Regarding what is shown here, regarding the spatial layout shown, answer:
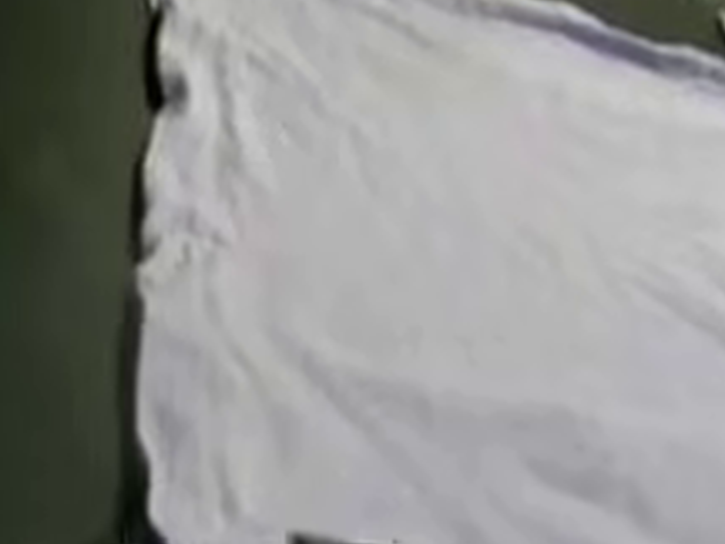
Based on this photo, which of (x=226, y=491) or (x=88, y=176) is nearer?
(x=226, y=491)

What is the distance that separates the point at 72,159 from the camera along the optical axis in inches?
13.24

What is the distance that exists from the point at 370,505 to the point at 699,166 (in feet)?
0.980

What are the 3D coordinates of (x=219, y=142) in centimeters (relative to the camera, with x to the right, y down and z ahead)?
(-4.9, -4.3, 36.9)

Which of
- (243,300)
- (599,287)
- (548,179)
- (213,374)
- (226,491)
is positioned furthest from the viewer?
(548,179)

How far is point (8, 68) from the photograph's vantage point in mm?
363

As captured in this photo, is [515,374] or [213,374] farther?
[515,374]

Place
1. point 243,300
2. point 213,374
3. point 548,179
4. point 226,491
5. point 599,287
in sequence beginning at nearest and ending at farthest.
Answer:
point 226,491 → point 213,374 → point 243,300 → point 599,287 → point 548,179

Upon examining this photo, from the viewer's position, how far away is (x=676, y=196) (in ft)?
1.546

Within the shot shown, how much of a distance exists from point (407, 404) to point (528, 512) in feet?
0.134

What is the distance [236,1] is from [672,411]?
23.7 cm

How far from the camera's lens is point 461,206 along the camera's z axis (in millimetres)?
396

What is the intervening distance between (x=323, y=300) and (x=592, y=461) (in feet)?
0.280

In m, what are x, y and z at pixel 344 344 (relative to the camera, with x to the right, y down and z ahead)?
(-0.006, 0.020, 0.309)

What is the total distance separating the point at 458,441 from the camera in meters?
0.294

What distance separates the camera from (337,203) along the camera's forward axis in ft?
1.203

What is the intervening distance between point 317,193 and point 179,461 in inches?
5.48

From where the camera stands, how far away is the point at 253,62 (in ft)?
1.375

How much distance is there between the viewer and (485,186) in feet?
1.365

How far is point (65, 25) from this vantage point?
1.313 feet

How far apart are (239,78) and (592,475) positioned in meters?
0.192

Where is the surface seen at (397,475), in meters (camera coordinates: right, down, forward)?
(0.008, 0.050, 0.275)

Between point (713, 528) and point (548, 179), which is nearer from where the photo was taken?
point (713, 528)
